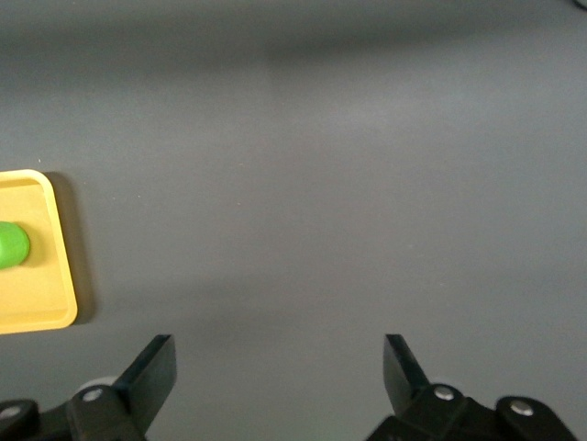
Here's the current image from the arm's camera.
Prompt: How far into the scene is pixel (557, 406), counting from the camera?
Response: Estimated at 62.0cm.

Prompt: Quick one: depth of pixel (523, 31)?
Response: Approximately 53.4cm.

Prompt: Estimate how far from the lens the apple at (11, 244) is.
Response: I'd estimate 54.7cm.

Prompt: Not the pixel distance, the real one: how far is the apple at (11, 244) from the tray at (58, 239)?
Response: It comes to 6.3cm.

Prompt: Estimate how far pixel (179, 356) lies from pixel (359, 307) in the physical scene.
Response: Looks like 32.6cm.

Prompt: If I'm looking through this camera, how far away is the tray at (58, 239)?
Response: Close to 56.9cm.

